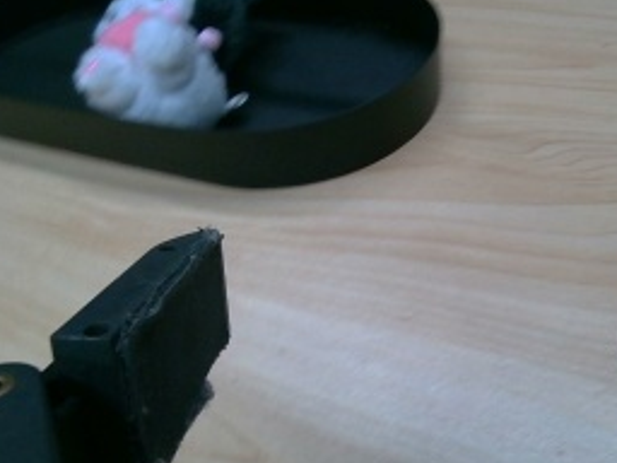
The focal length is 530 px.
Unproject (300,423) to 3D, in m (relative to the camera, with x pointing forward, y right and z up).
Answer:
(0.149, -0.002, -0.054)

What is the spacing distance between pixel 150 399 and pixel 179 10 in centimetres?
21.2

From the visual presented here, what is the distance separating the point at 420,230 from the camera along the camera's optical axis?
192mm

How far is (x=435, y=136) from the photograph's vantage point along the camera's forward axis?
9.06 inches

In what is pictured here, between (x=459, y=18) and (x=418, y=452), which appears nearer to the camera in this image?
(x=418, y=452)

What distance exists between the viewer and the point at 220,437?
0.497 ft

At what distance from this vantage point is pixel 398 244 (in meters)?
0.189

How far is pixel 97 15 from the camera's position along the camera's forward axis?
0.384 metres

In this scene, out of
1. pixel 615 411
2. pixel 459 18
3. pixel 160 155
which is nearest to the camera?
pixel 615 411

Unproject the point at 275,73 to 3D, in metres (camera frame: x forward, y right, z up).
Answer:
(0.290, -0.016, 0.085)

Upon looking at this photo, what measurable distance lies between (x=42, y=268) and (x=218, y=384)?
0.311ft

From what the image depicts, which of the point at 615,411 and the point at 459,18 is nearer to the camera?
the point at 615,411

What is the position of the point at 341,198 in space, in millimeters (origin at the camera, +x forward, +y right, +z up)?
(212, 14, 13)

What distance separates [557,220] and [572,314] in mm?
42

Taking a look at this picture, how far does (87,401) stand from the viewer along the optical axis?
0.227 ft

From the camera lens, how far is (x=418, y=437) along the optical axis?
139mm

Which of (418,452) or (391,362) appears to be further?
(391,362)

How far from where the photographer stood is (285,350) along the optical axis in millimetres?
167

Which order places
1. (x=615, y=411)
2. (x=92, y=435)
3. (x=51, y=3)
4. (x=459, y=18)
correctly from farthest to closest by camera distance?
(x=51, y=3)
(x=459, y=18)
(x=615, y=411)
(x=92, y=435)

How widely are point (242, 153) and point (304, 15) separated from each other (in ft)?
0.507

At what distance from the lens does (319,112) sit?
0.256m

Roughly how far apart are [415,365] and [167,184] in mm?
139

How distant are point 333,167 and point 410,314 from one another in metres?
0.077
